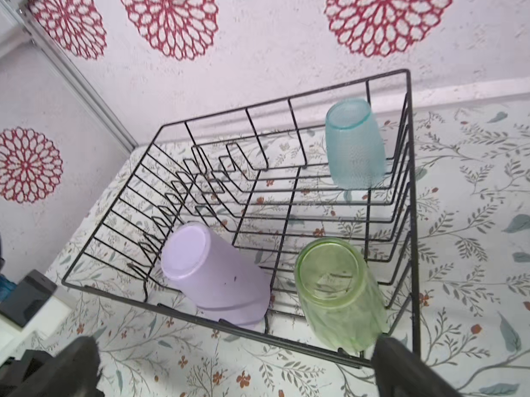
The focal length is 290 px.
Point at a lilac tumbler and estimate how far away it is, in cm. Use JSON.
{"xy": [224, 283], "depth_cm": 29.3}
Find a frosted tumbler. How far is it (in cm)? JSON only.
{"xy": [355, 151], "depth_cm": 35.9}
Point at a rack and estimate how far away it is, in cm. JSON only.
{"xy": [233, 169], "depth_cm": 59.9}
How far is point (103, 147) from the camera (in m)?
0.87
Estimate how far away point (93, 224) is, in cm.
70.5
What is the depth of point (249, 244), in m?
0.46
